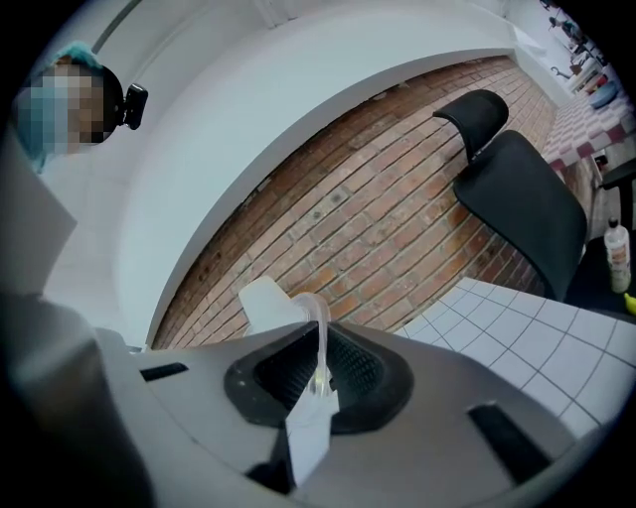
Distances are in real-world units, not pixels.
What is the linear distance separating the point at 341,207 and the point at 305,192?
0.140 m

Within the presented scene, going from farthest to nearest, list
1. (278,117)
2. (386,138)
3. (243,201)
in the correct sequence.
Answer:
(243,201), (386,138), (278,117)

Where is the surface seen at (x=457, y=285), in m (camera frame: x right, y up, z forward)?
(0.405, -0.104, 0.353)

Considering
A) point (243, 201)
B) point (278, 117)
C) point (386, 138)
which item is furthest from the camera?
point (243, 201)

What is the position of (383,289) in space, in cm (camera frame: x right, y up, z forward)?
(19.1, -12.2, 44.4)

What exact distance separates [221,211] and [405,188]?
2.128 ft

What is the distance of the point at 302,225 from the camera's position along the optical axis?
1.669 feet

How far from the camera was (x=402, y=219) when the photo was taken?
0.431 m

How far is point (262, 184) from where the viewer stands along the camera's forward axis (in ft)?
1.797

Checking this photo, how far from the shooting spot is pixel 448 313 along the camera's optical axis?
0.298 m

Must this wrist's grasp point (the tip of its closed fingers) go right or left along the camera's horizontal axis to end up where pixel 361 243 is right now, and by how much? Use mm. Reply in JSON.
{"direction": "right", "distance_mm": 130}

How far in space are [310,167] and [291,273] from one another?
389 mm

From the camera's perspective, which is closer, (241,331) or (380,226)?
(380,226)

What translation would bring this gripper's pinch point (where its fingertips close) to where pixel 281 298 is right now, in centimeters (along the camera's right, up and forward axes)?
(-10.6, -8.1, 29.6)

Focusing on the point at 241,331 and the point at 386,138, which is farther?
the point at 241,331

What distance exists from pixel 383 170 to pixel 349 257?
314 millimetres

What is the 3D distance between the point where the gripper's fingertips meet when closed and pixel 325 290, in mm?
389

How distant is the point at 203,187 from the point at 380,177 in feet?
2.089

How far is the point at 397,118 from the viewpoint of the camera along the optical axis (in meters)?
0.426

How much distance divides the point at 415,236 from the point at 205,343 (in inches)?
45.16

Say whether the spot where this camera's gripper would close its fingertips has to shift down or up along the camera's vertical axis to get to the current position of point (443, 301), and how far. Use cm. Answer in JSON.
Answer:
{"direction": "down", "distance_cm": 9.3}

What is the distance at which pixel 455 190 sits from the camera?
0.306m

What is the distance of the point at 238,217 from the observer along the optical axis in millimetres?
577

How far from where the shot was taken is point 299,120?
37.1cm

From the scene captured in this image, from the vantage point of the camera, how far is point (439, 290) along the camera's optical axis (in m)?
0.399

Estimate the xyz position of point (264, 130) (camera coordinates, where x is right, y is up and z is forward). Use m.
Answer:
(-0.185, 0.390, 0.392)
